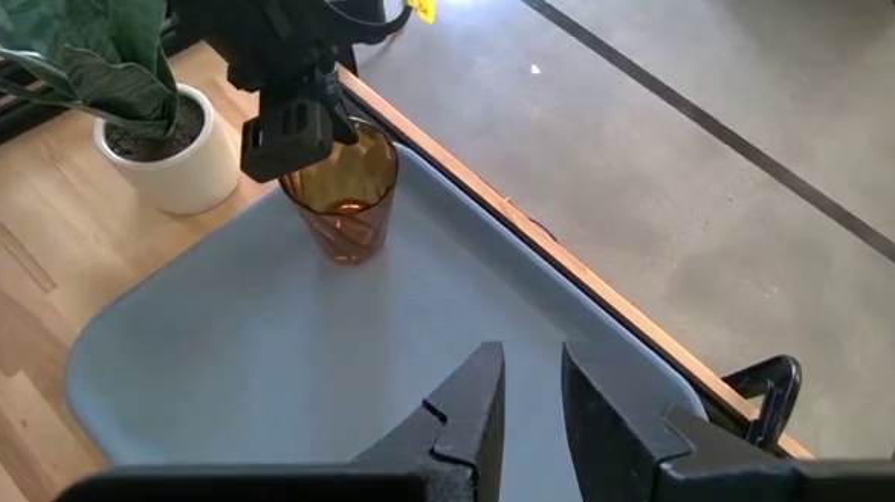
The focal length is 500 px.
To land the fingertips on the green plant near (72, 32), translate the gripper 0.281 metres to the left, 0.092 metres up and 0.255 metres forward.
Measured at the fingertips, my distance to the tray near (269, 353) is 0.375 metres.
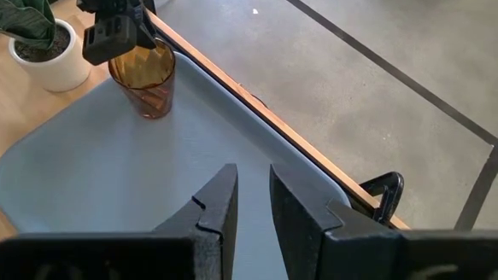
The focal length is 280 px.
To land the fingertips on the green plant near (16, 20), translate the gripper 0.269 metres to the left, 0.060 metres up and 0.259 metres forward.
Measured at the fingertips, my distance to the tray near (102, 172) is 0.376 metres.
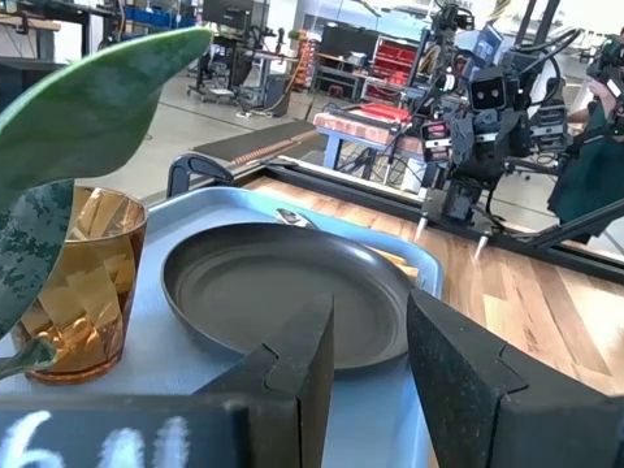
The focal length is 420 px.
To land the fingertips on the cup near (78, 312), translate the gripper 0.168 metres to the left, 0.075 metres down and 0.127 metres forward.
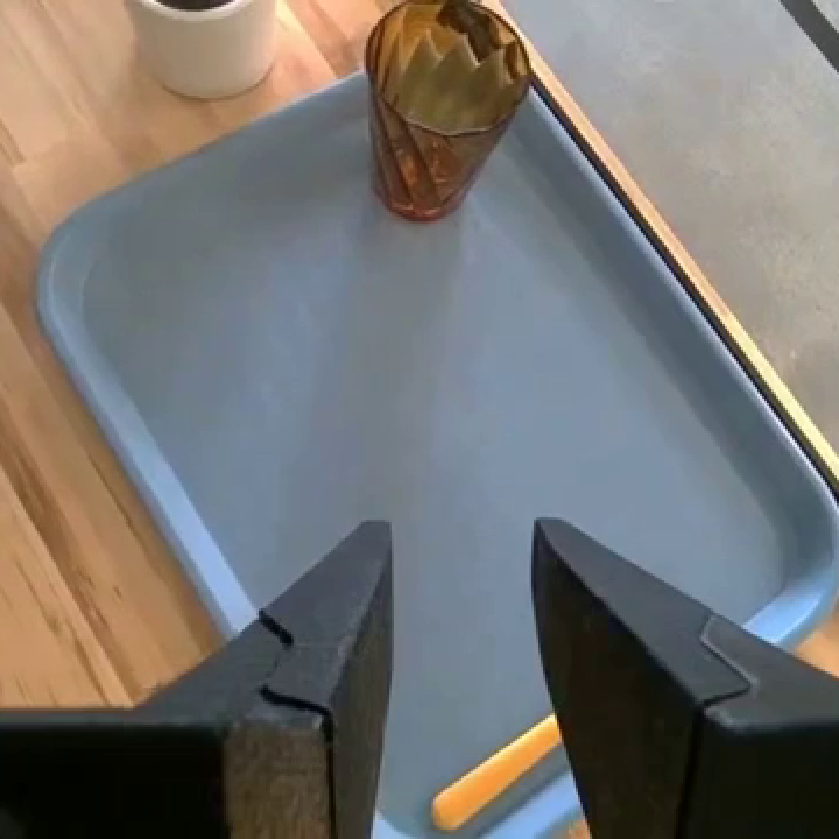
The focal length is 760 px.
To land the fingertips on the tan handle near (502, 770), translate the gripper 0.046 metres to the right, 0.274 metres down and 0.230 metres forward.
